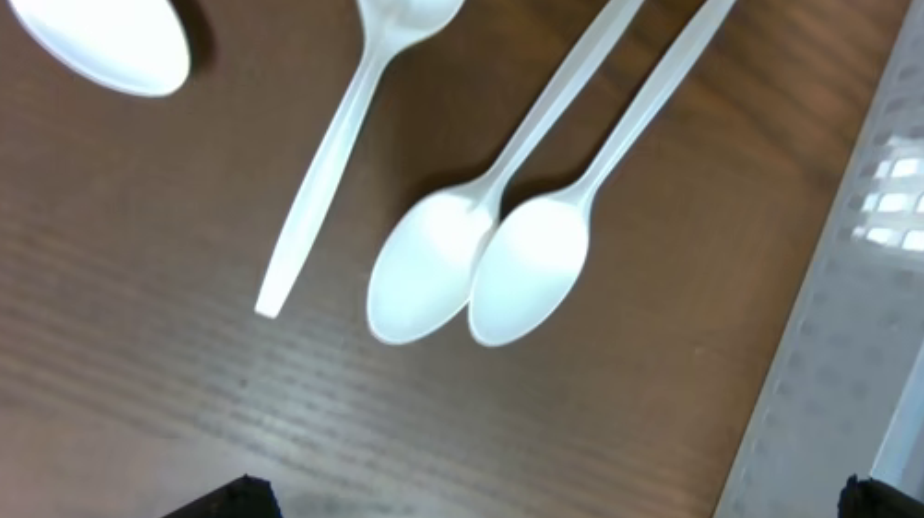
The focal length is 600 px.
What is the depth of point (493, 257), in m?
0.218
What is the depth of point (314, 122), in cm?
20.9
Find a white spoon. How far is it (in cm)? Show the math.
Location: (94, 11)
Opposite edges: (28, 32), (183, 32)
Span in pixels = 183 − 28 = 155 px
Physical span ≈ 4.4 cm
Depth = focal length × physical span ÷ span in pixels = 600 × 4.4 ÷ 155 = 17.0 cm
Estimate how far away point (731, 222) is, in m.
0.247
